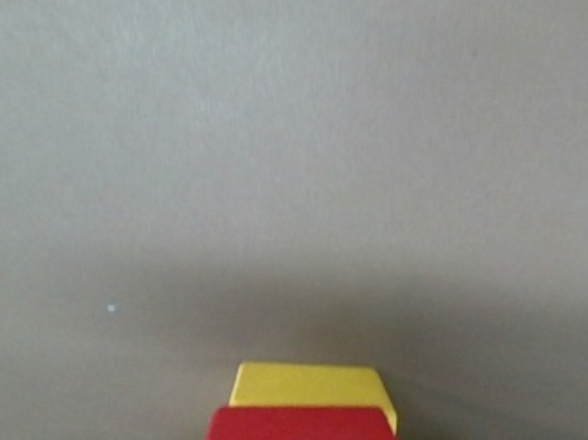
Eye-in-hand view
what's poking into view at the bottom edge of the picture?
it's a red piece with a flat top and slanted sides, with a similar yellow one just behind it.

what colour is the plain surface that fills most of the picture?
it's a dull greyish brown.

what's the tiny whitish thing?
a small speck or mark

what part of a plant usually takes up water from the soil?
the roots

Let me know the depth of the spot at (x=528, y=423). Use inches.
9.8 inches

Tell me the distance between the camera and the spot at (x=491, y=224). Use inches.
9.6 inches

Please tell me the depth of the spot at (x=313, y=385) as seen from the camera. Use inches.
8.9 inches

